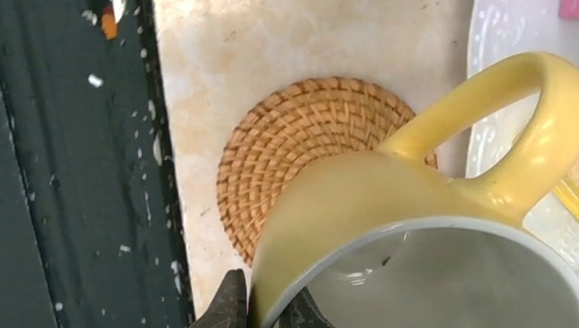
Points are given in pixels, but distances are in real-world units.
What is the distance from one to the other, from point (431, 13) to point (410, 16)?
10mm

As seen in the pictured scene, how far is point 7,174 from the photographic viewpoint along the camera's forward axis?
0.22m

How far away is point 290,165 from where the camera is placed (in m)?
0.24

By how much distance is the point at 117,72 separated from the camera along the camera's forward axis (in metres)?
0.23

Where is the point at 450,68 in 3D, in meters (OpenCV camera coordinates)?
(0.075, -0.044, 0.247)

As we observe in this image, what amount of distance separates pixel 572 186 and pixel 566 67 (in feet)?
0.47

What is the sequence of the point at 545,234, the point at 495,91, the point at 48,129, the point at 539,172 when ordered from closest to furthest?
the point at 539,172 → the point at 495,91 → the point at 48,129 → the point at 545,234

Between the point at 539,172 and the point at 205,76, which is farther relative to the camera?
the point at 205,76

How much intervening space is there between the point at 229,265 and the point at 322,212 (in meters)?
0.14

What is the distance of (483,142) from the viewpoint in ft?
0.79

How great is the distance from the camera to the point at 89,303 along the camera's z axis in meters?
0.24

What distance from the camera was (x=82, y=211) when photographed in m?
0.23

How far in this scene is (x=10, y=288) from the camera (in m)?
0.23

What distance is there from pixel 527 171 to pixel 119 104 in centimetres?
17.4

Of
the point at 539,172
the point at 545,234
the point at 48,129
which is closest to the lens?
the point at 539,172

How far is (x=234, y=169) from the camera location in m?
0.24

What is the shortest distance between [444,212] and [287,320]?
0.04m

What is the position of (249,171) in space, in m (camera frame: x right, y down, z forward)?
(-0.019, 0.004, 0.238)

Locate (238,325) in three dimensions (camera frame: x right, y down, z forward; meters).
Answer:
(-0.010, 0.032, 0.099)

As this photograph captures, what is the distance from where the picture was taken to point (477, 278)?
150 millimetres

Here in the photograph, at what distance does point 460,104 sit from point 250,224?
0.13 meters

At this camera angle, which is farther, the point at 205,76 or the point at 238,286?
the point at 205,76

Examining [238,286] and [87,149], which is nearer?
[238,286]
